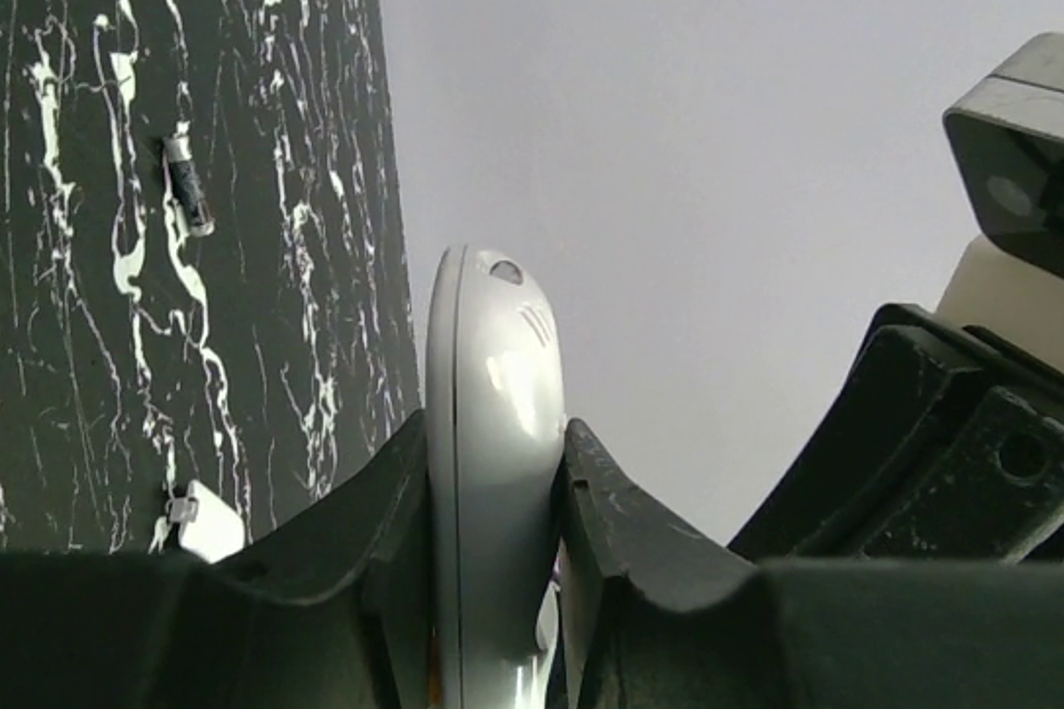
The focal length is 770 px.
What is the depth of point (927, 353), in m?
0.155
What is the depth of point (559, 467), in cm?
11.4
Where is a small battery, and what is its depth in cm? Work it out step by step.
Location: (187, 185)
Edges: (172, 137), (202, 236)
Size in the image = √((202 − 172)² + (236 − 137)²) = 103 px
True size ≈ 4.3 cm
Distance = focal length × true size / size in the image = 770 × 4.3 / 103 = 32.1 cm
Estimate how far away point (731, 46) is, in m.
0.727
